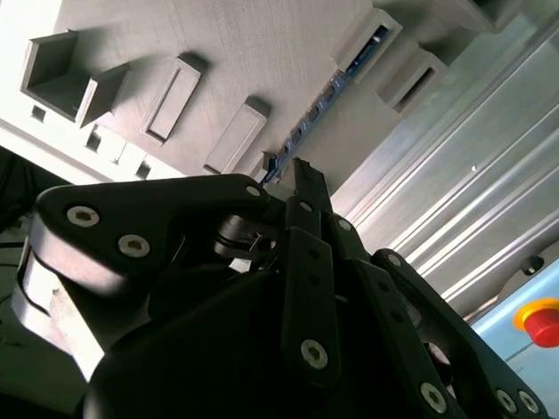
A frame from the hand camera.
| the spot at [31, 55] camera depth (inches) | 7.1 |
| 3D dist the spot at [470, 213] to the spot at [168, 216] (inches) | 10.0 |
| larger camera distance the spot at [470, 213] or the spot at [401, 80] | spot at [470, 213] |
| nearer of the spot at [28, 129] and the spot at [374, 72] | spot at [374, 72] |
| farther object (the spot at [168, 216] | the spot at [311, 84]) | spot at [311, 84] |
